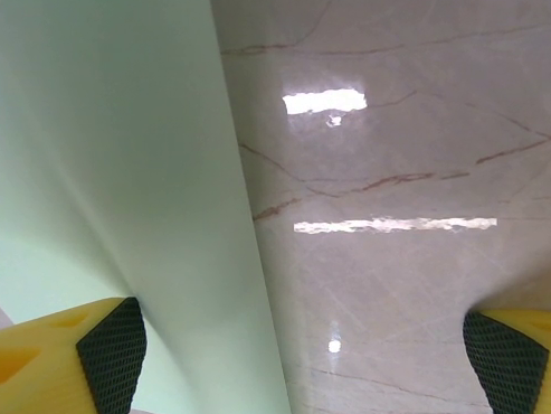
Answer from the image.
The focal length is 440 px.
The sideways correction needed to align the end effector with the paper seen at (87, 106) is thirty-five millimetres to the left.
